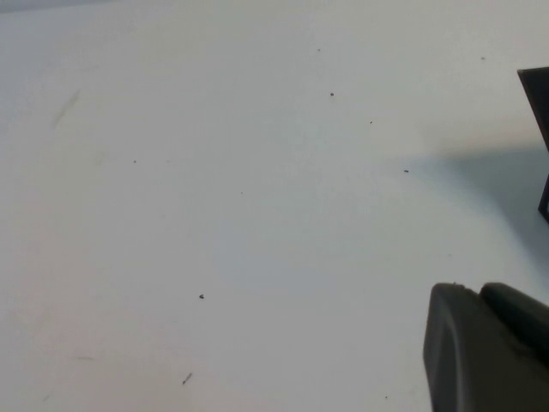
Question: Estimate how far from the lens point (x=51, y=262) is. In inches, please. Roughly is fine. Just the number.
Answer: 13

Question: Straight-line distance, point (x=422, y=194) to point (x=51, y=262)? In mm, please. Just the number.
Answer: 238

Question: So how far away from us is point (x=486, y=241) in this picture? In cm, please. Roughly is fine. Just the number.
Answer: 30

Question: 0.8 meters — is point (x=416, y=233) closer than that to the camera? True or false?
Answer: true

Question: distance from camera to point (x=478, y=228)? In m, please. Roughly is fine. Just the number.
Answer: 0.31

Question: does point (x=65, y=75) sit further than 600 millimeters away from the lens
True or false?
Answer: false

